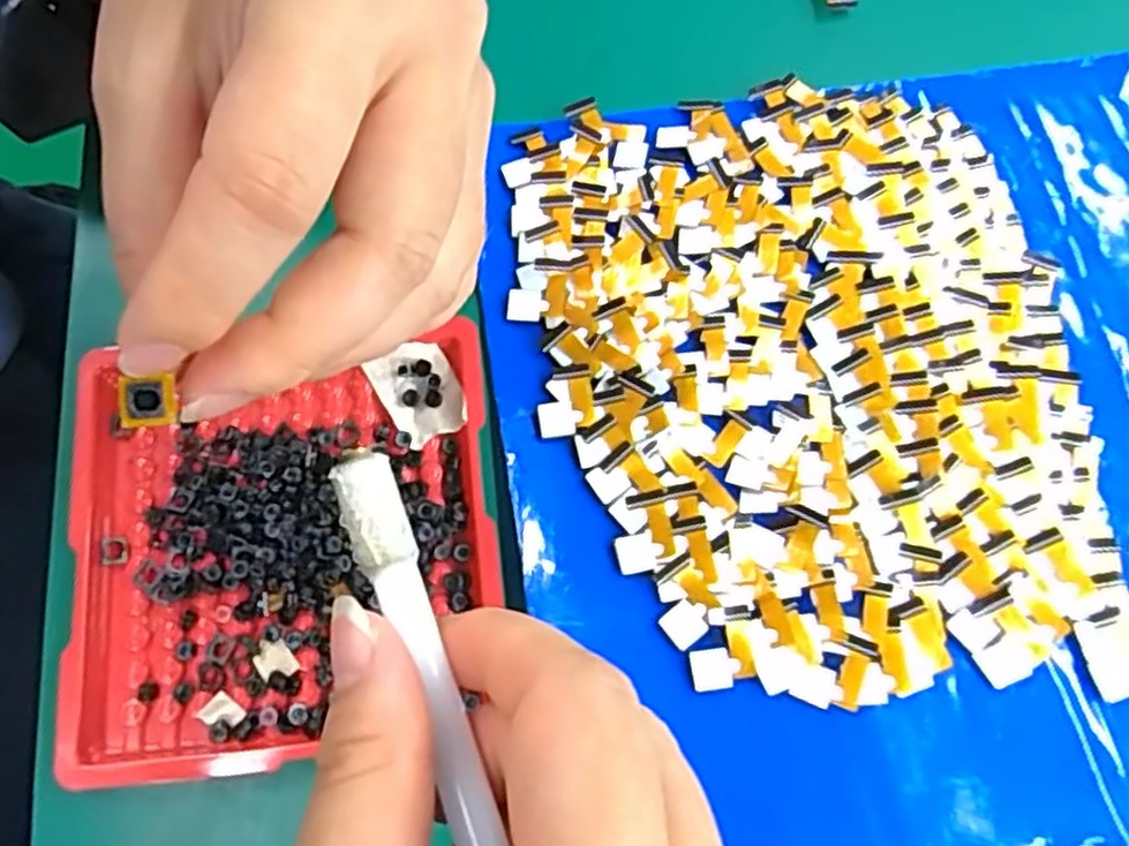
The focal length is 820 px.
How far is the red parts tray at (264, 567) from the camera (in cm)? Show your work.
Edges: (110, 347), (110, 789)
True span ≈ 10.6 cm
Span in the image = 789 − 347 = 442 px
Distance from the camera = focal length × true span / span in the image = 820 × 10.6 / 442 = 19.7 cm
